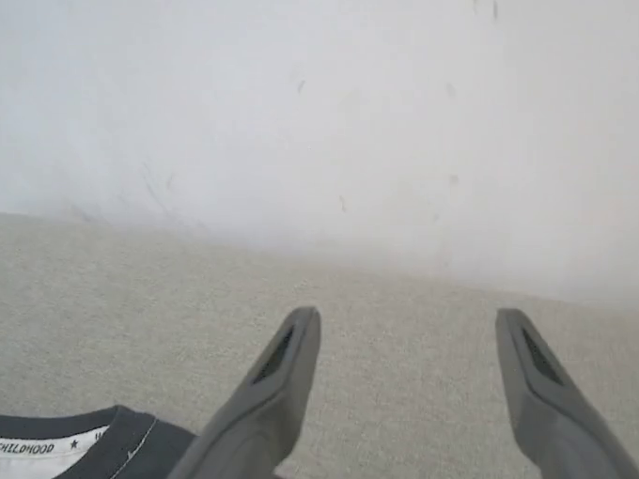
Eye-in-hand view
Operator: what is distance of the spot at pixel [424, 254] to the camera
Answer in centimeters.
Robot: 51.3 centimeters
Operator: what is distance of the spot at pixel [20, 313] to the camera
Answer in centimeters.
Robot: 40.6 centimeters
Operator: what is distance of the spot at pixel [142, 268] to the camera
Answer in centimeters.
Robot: 44.8 centimeters
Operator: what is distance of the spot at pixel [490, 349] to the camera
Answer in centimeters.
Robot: 31.2 centimeters
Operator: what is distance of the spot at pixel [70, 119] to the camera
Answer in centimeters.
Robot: 62.3 centimeters
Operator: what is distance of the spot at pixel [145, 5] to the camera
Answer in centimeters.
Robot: 47.7 centimeters
